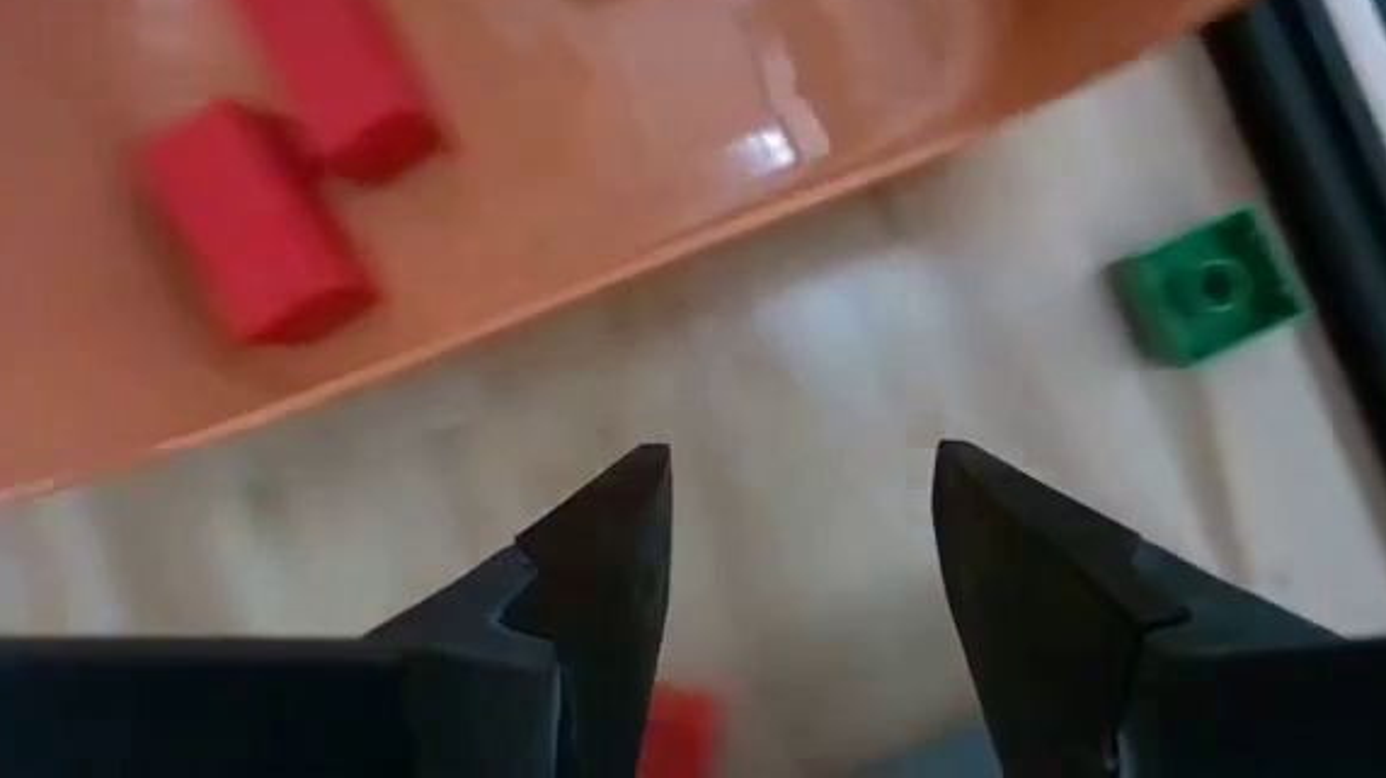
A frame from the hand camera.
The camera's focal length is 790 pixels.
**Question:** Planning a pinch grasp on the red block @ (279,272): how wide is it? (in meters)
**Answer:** About 0.036 m.

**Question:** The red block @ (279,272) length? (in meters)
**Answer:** It comes to about 0.065 m.

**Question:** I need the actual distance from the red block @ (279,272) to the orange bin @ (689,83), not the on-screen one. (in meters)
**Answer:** approx 0.120 m

